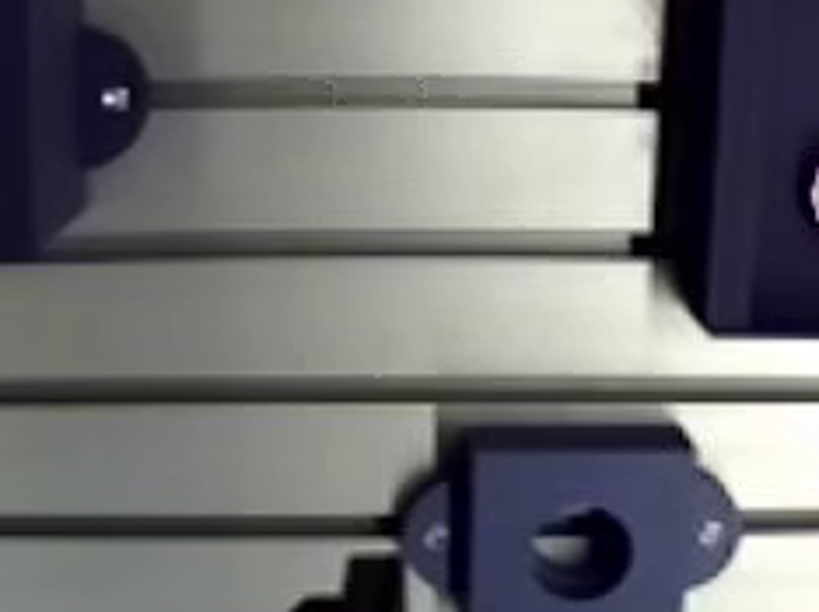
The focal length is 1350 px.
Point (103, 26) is 0.0 cm above the table.
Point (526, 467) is 2.5 cm above the table.
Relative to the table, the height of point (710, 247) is 3.1 cm.
